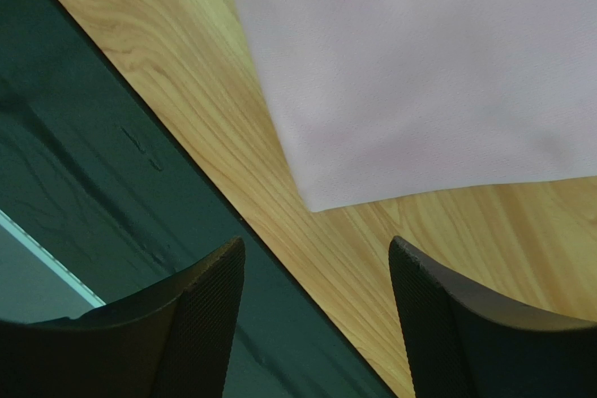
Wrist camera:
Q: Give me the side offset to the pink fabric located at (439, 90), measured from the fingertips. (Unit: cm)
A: Right: 6 cm.
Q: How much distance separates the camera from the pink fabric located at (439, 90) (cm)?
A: 17 cm.
